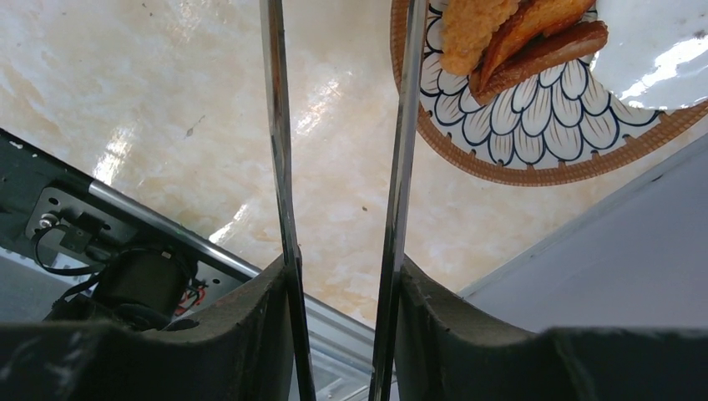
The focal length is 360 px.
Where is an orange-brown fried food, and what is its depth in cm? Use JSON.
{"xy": [581, 39], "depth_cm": 18.1}
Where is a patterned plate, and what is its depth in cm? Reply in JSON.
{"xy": [553, 134], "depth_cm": 24.2}
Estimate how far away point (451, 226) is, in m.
0.31
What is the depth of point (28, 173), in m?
0.27
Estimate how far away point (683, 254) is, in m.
0.29
